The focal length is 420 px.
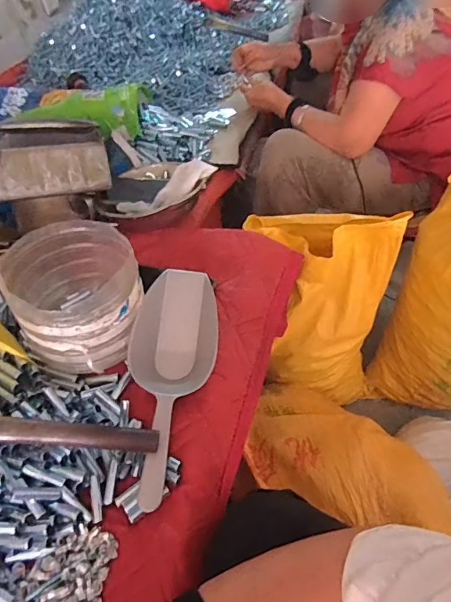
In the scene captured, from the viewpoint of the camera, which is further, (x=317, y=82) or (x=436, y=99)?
(x=317, y=82)

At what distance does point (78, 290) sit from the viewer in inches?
26.03

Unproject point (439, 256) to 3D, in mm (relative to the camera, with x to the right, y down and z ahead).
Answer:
(385, -80, 747)

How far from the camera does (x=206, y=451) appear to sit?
497 mm

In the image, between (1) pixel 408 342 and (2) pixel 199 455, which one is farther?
(1) pixel 408 342

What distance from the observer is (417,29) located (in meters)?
0.729

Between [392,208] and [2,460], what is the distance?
90.8 centimetres

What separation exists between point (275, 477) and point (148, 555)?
0.375 meters

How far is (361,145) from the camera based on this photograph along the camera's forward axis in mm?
878

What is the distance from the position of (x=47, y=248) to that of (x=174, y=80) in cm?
69.6

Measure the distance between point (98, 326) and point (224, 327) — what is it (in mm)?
181

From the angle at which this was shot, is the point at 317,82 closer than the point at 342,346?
No

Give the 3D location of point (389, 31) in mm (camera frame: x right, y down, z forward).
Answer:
(288, -475, 725)

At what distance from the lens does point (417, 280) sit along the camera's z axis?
0.804 meters

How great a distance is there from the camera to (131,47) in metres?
1.276

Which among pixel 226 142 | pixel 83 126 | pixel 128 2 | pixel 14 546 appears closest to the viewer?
pixel 14 546

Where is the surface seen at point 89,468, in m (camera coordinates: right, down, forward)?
(-0.153, 0.188, 0.488)

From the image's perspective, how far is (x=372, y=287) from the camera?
2.633 feet

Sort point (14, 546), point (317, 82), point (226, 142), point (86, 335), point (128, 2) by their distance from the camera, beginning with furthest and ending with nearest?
point (128, 2)
point (317, 82)
point (226, 142)
point (86, 335)
point (14, 546)

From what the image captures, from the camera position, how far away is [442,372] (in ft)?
2.781

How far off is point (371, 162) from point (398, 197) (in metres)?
0.113

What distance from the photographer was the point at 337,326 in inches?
32.33

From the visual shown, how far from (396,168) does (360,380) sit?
1.603 ft
